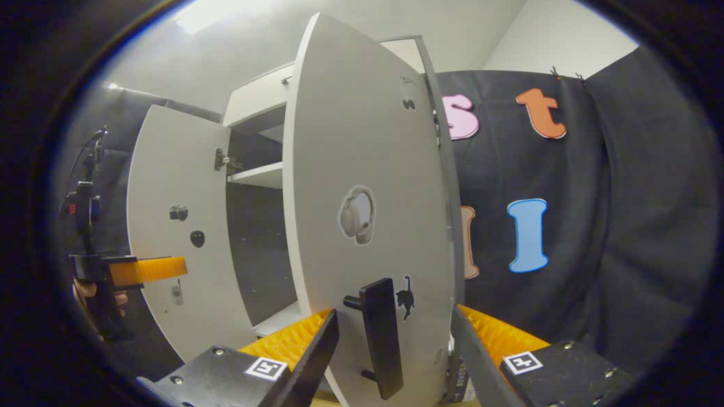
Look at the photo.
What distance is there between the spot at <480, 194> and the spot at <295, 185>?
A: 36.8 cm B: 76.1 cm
B
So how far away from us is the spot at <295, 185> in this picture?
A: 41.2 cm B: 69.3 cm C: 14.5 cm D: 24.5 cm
C
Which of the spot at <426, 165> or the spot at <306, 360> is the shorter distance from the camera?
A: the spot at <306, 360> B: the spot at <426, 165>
A
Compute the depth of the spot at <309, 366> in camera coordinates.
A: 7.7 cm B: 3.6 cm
A
